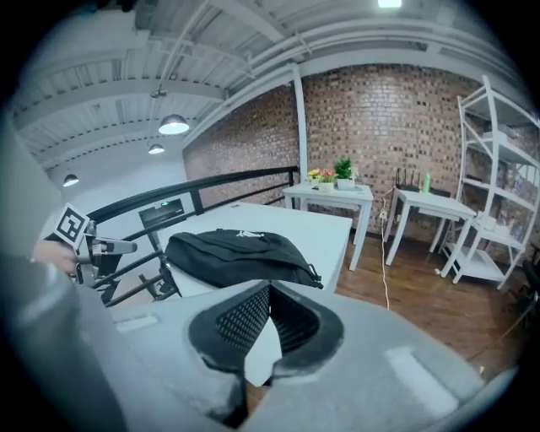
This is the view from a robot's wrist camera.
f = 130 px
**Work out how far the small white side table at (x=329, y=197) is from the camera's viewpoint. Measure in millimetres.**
about 1039 millimetres

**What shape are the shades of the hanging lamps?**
Dome-shaped

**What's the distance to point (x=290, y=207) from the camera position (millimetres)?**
about 1361 millimetres

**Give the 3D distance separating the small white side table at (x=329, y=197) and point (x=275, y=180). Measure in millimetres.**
about 1484 millimetres

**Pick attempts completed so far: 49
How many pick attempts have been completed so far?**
49 pick attempts

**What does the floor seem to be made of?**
The floor seems to be made of wood.

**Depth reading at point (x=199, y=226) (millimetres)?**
about 611 millimetres

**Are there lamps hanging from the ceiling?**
Yes, there are.

